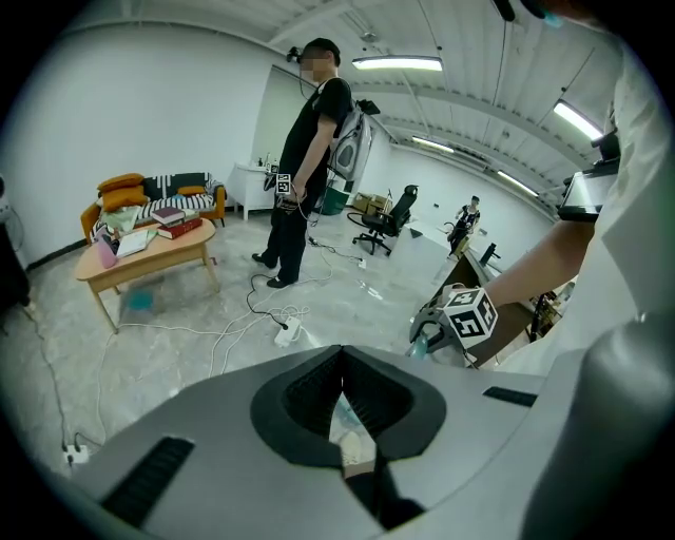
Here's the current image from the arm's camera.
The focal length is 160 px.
### What distance is pixel column 428, row 130 from the camera at? No need to be exact. Use a full sentence.
The camera is separated from pixel column 428, row 130 by 2.8 meters.

### Estimate how far pixel column 362, row 197 lies from pixel column 196, row 267 in the physical scene. No need to be exact. Use a full sentence.
Measured in 3D, the distance from pixel column 196, row 267 to pixel column 362, row 197 is 4.5 meters.

### How far away does pixel column 196, row 267 sit from the point where this was shot? No need to be exact. Use a full sentence.
Relative to the camera, pixel column 196, row 267 sits at a depth of 1.1 meters.

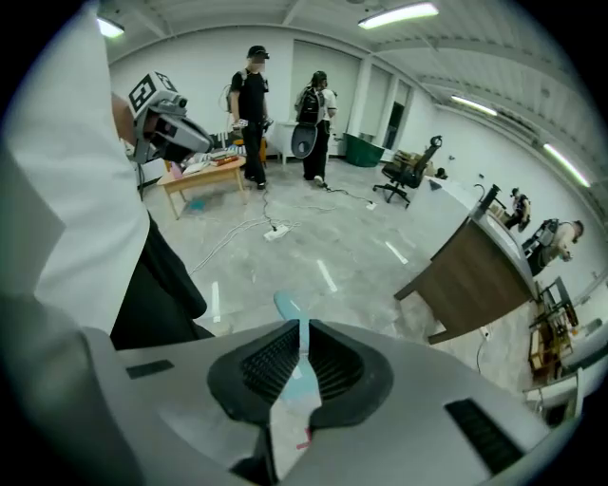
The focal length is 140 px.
### What distance is pixel column 213, row 188 from the camera at? No need to be exact. Use a full sentence.
The camera is separated from pixel column 213, row 188 by 1.8 meters.

### Estimate how far pixel column 238, row 272 lies from pixel column 223, row 309 in the physical scene. No need to be exact. Use a full sentence.
Measured in 3D, the distance from pixel column 223, row 309 to pixel column 238, row 272 is 0.3 meters.

### How far away does pixel column 426, row 313 sit from the point where this was shot? No need to be exact. Use a full sentence.
Relative to the camera, pixel column 426, row 313 sits at a depth of 0.8 meters.

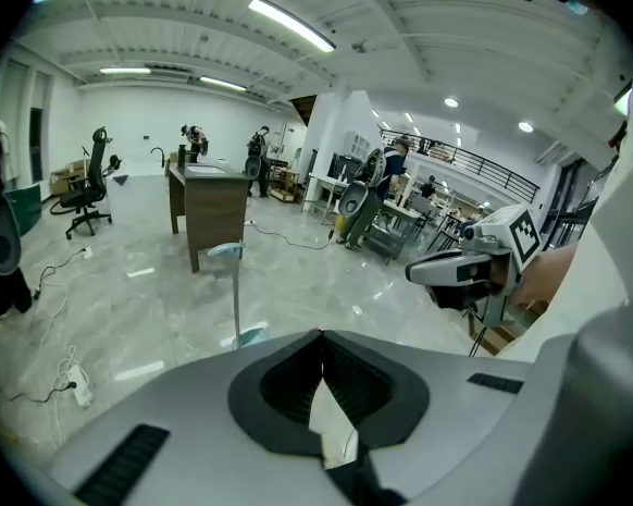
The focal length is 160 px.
### What distance is the dustpan located at column 237, row 299 from the camera at? No need to be exact. Use a full sentence.
The camera is separated from the dustpan located at column 237, row 299 by 0.5 meters.

### Estimate how far the dustpan located at column 237, row 299 lies from pixel column 363, row 275 in the physical scene. No need to be exact. Use a full sentence.
Measured in 3D, the distance from pixel column 363, row 275 to the dustpan located at column 237, row 299 is 1.5 meters.

### How far away does pixel column 427, row 331 sit from the point where this was shot? No need to be exact. Use a full sentence.
Relative to the camera, pixel column 427, row 331 sits at a depth of 1.3 meters.

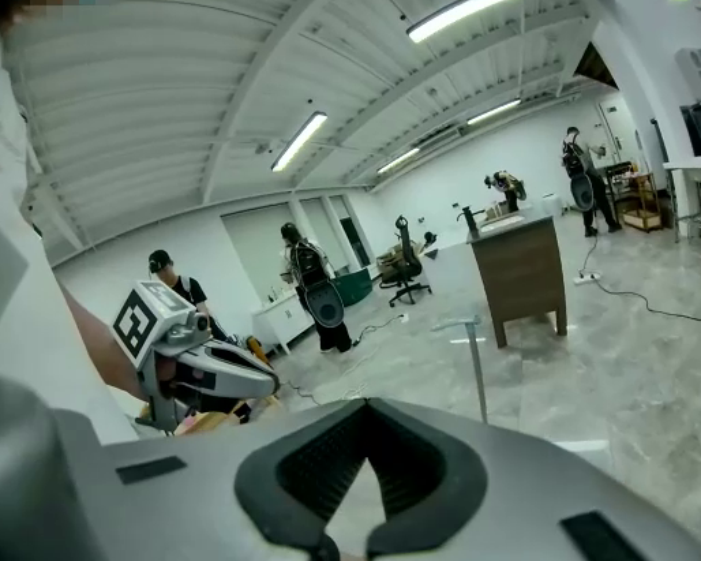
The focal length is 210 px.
### What distance is the brown desk located at column 524, row 272 from the camera at? No need to be exact. Use a full sentence.
The camera is separated from the brown desk located at column 524, row 272 by 0.9 meters.

### Estimate how far pixel column 289, row 324 lies from the brown desk located at column 524, row 272 in the physical scene. No need to be exact. Use a full sentence.
Measured in 3D, the distance from the brown desk located at column 524, row 272 to pixel column 289, row 324 is 3.0 meters.

### How far away does pixel column 367, row 202 sit from the point where this was shot? No need to be exact. Use a full sentence.
Relative to the camera, pixel column 367, row 202 sits at a depth of 5.9 meters.

